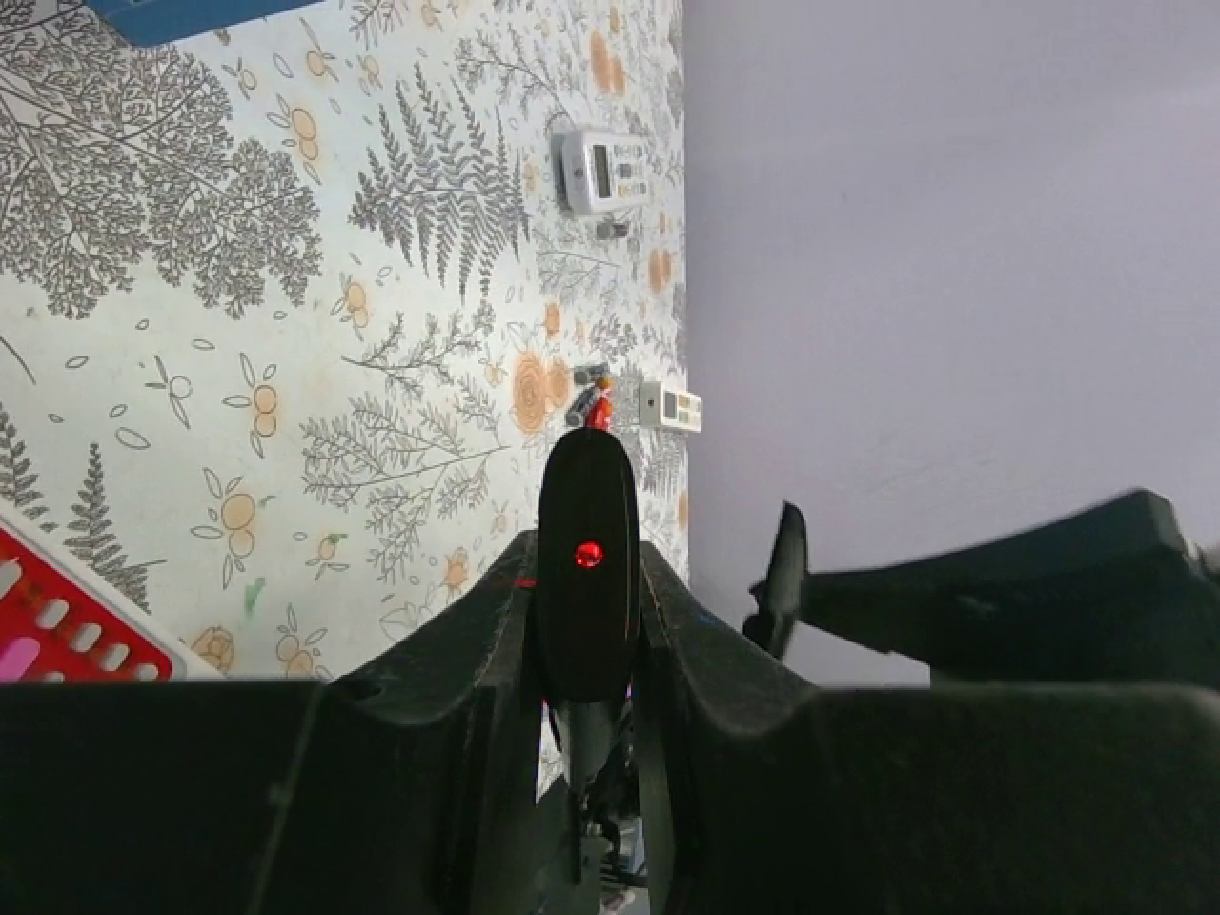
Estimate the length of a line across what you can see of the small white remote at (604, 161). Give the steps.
Physical span ≈ 4.8 cm
Endpoints: (602, 132), (608, 212)
Span in pixels = √((608 − 602)² + (212 − 132)²) = 80 px
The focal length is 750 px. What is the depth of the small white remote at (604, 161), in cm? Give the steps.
Depth = focal length × physical span ÷ span in pixels = 750 × 4.8 ÷ 80 = 45.0 cm
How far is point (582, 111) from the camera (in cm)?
48.9
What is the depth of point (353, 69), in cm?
27.4
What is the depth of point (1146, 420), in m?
0.669
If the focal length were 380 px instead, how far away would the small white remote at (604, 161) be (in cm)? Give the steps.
Depth = focal length × physical span ÷ span in pixels = 380 × 4.8 ÷ 80 = 22.8 cm
